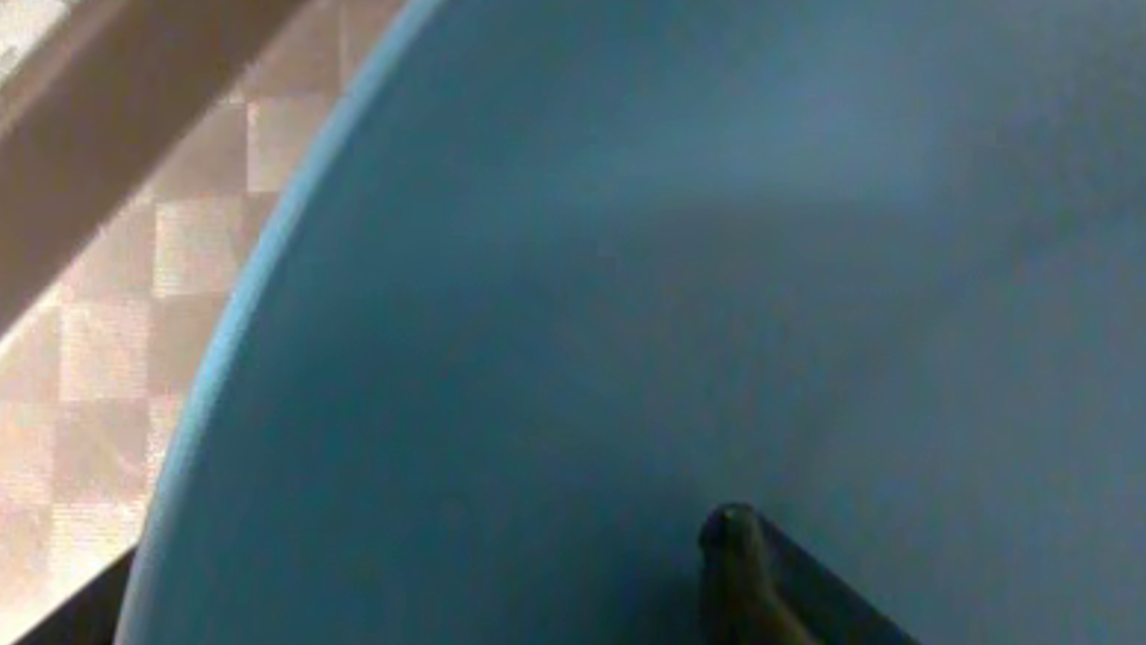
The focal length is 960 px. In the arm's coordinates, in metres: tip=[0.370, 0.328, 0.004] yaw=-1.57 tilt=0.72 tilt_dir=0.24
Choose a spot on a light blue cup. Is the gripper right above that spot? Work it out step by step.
Light blue cup: at (838, 207)
Where the gripper would land: (437, 596)
Offset right in the image ~ 0.040 m
Offset up in the image ~ 0.037 m
Image right, in the arm's axes = (cos(yaw), sin(yaw)) = (cos(-1.57), sin(-1.57)) = (0.001, -1.000)
Image up, in the arm's axes = (-sin(yaw), cos(yaw)) = (1.000, 0.001)
Move = offset right * image right + offset up * image up = 0.040 * (0.001, -1.000) + 0.037 * (1.000, 0.001) = (0.037, -0.040) m
New position = tip + move = (0.370, 0.328) + (0.037, -0.040) = (0.407, 0.288) m
Length of the move = sqrt(0.037**2 + (-0.040)**2) = 0.054 m
Lined up (within 0.02 m)? 0.054 >= 0.02, so no
